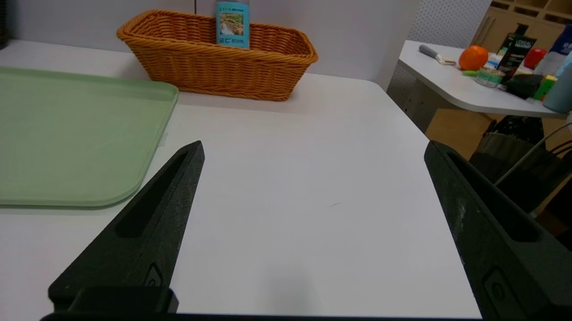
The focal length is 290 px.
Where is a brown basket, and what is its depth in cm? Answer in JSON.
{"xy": [261, 63], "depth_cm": 42.5}
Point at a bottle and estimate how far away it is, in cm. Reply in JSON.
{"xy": [229, 26], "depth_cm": 48.5}
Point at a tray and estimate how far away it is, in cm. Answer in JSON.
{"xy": [84, 121], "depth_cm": 35.5}
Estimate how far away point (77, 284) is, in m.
0.060
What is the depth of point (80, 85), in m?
0.429
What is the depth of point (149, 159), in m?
0.315
